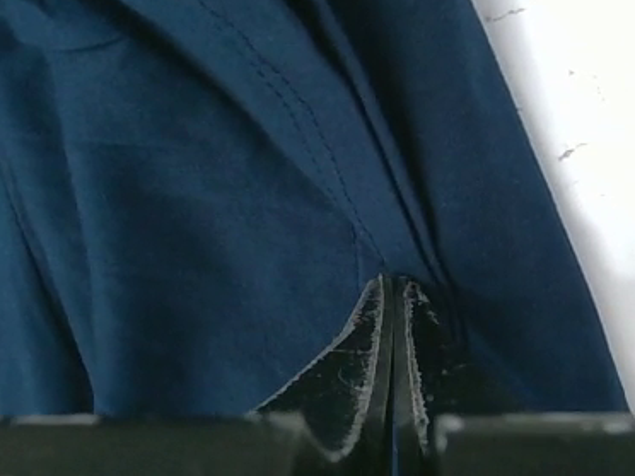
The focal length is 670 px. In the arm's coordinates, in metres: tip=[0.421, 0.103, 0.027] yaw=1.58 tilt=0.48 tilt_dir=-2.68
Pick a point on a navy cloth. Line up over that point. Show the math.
Navy cloth: pixel (185, 91)
Going straight down, the gripper lands at: (409, 268)
Offset right in the picture ≈ -0.045 m
Offset up in the picture ≈ 0.045 m
Picture right, in the arm's axes = (cos(yaw), sin(yaw)) = (cos(1.58), sin(1.58)) = (-0.009, 1.000)
Picture up, in the arm's axes = (-sin(yaw), cos(yaw)) = (-1.000, -0.009)
Move = offset right * picture right + offset up * picture up = -0.045 * (-0.009, 1.000) + 0.045 * (-1.000, -0.009) = (-0.045, -0.045) m
Target = tip + move = (0.421, 0.103) + (-0.045, -0.045) = (0.376, 0.058) m
Length of the move = sqrt((-0.045)^2 + (-0.045)^2) = 0.064 m
Lined up already (within 0.02 m)? 0.064 >= 0.02, so no
